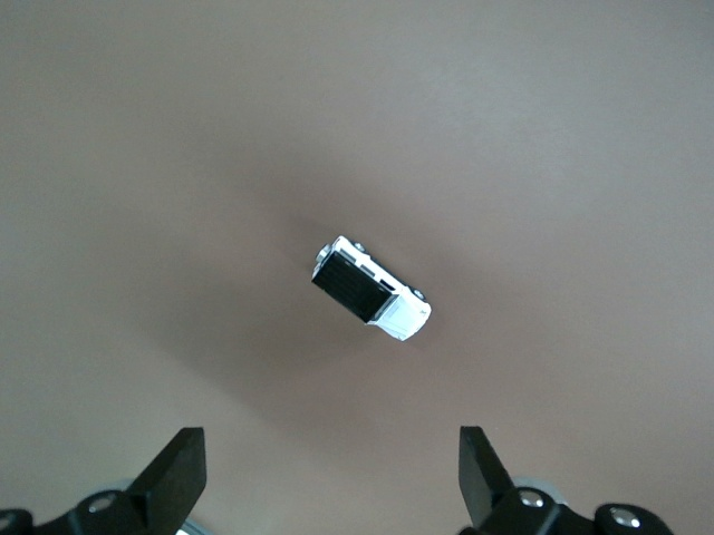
* **jeep pixel:** column 370, row 289
* **measured distance the surface at column 513, row 176 to the surface at column 137, row 184 (meters):** 0.40
